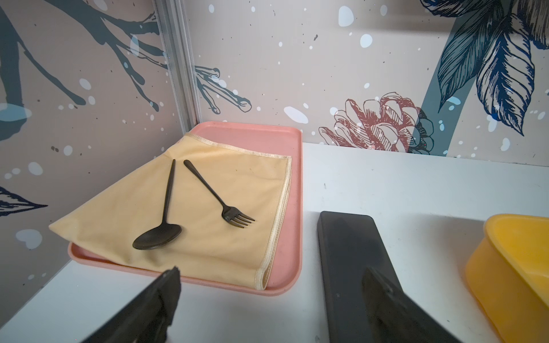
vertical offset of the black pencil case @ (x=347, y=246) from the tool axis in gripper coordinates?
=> Down: 8.0 centimetres.
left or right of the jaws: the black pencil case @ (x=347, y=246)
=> Right.
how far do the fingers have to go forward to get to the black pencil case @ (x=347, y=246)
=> Roughly 9.0 centimetres.
